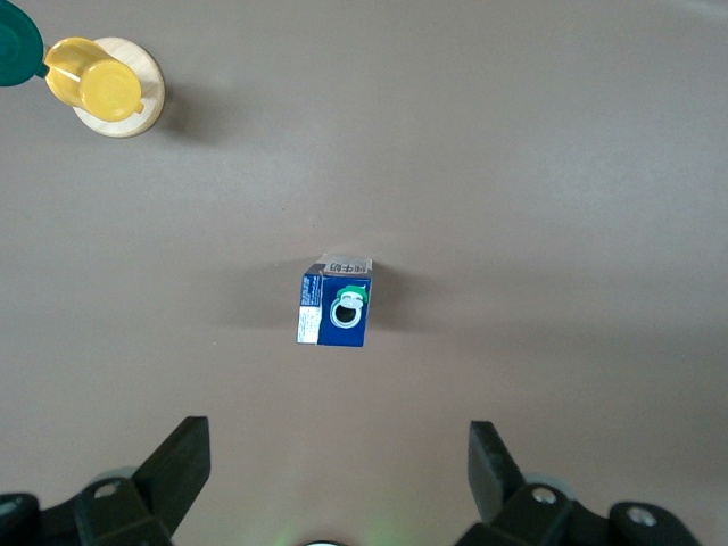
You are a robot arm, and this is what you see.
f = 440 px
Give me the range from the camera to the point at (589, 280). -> 64.5 centimetres
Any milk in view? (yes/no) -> yes
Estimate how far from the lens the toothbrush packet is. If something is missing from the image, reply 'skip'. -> skip
